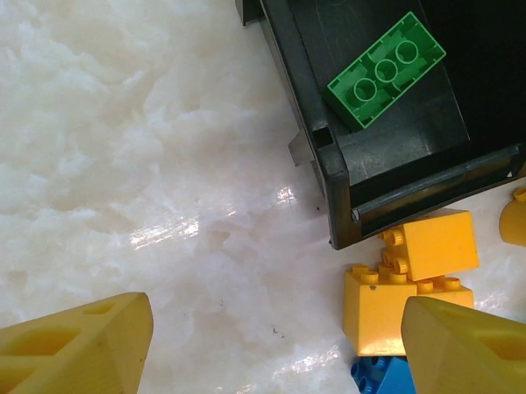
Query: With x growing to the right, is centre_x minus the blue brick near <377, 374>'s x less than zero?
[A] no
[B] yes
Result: B
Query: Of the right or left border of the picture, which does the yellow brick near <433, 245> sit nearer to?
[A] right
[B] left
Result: A
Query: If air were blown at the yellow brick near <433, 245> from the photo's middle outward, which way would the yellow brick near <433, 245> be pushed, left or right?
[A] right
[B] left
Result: A
